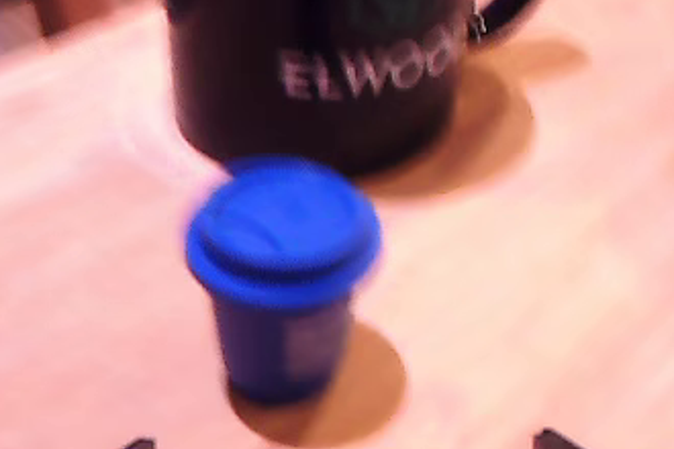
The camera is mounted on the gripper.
Operator: How wide do my fingers need to spread to hold the cup at pixel (282, 241)? Tell me briefly.
Robot: Probably around 3 centimetres.
Operator: Measure the cup at pixel (282, 241) for me, longest side. Tell me briefly.
Robot: Best guess, 5 centimetres.
